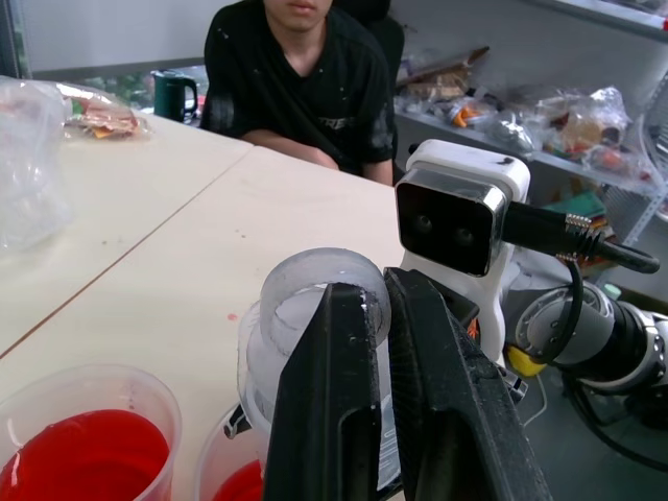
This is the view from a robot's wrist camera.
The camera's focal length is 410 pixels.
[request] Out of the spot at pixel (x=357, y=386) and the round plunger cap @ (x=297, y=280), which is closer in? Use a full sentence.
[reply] Comparing the spot at pixel (x=357, y=386) and the round plunger cap @ (x=297, y=280), the smaller distance from the camera belongs to the spot at pixel (x=357, y=386).
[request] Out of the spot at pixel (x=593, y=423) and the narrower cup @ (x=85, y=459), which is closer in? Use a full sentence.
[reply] Comparing the spot at pixel (x=593, y=423) and the narrower cup @ (x=85, y=459), the smaller distance from the camera belongs to the narrower cup @ (x=85, y=459).
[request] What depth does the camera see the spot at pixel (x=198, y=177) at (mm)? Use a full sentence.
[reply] From the lens, the spot at pixel (x=198, y=177) is about 554 millimetres away.
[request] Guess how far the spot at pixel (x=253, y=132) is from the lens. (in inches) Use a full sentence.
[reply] The z-distance from the camera to the spot at pixel (x=253, y=132) is 36.4 inches.
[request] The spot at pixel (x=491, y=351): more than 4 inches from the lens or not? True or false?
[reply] true
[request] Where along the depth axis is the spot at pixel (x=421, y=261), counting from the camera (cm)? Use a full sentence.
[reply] From the lens, the spot at pixel (x=421, y=261) is about 20.6 centimetres away.
